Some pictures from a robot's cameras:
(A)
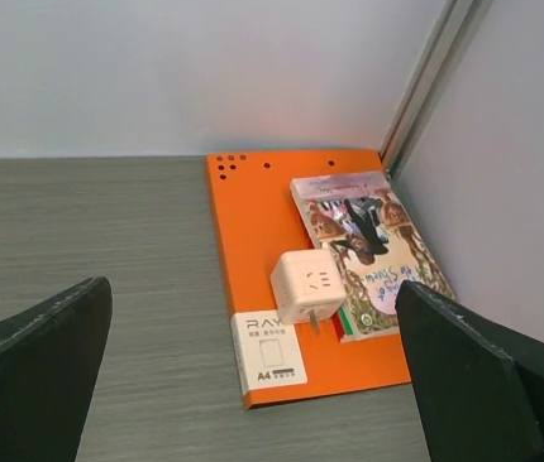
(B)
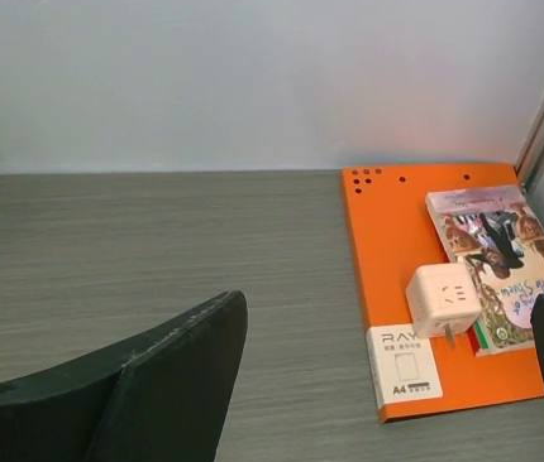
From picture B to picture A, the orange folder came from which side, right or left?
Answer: right
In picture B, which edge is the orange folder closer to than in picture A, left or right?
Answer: right
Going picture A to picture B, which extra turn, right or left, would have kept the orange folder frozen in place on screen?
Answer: right
